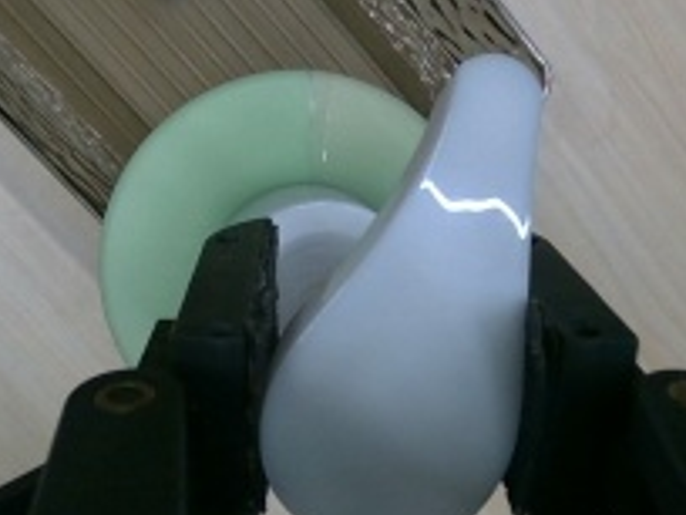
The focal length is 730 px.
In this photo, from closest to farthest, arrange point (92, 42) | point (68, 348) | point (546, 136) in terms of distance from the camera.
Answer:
1. point (92, 42)
2. point (68, 348)
3. point (546, 136)

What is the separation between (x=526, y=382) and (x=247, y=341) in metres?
0.034

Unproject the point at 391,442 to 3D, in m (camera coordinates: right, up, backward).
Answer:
(0.006, -0.022, -0.090)

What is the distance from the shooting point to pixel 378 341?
89mm

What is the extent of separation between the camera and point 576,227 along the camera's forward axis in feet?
1.180

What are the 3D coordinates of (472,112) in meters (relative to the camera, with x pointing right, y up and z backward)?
(0.017, 0.019, -0.096)

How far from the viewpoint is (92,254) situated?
322 millimetres

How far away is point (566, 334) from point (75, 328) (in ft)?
0.939

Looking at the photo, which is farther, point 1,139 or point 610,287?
point 610,287

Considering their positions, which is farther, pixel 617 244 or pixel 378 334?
pixel 617 244

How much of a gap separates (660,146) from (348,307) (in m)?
0.317

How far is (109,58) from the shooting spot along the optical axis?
0.310 metres

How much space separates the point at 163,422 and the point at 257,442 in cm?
2.1

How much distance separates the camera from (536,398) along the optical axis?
0.282ft

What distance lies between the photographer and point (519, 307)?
92mm

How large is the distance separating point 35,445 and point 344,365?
0.959ft

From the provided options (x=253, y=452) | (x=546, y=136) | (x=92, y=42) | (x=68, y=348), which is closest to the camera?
(x=253, y=452)

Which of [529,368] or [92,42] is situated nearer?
[529,368]

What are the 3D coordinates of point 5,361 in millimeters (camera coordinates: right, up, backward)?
(-153, -47, -325)

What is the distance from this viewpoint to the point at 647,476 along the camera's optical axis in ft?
0.235

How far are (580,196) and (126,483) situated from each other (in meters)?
0.328

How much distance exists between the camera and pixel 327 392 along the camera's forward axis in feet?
0.293

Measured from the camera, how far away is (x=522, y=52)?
263 mm
